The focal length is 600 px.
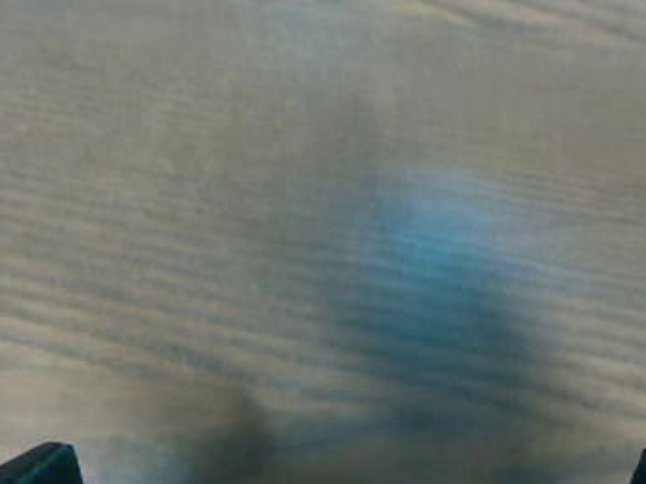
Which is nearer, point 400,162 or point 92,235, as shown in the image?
point 92,235

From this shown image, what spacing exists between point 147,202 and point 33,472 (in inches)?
5.63

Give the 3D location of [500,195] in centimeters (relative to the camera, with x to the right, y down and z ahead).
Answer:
(6.9, -1.8, 22.9)

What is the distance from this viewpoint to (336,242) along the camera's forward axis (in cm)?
21.4

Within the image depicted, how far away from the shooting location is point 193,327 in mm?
196

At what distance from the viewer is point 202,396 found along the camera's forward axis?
0.606 ft

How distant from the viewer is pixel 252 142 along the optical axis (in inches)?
9.16

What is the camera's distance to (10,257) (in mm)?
203

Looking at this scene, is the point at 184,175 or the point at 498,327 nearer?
the point at 498,327

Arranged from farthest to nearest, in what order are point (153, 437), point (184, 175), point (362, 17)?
point (362, 17), point (184, 175), point (153, 437)

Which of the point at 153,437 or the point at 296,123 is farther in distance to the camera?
the point at 296,123

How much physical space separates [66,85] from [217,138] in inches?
2.54

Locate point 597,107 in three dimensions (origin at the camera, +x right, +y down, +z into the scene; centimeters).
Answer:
(11.9, -5.8, 25.4)

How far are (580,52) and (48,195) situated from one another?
0.232 m

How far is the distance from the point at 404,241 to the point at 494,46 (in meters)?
0.112

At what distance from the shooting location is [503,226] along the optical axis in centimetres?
22.2

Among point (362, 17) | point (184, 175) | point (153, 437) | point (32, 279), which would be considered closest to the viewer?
point (153, 437)

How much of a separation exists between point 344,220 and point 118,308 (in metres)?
0.083

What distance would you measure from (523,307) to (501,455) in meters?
0.053

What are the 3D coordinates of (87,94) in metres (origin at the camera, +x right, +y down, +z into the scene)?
(-0.092, -0.058, 0.239)

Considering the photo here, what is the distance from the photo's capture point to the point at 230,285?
0.204 metres

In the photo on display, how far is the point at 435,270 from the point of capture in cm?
21.1

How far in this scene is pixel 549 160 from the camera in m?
0.239
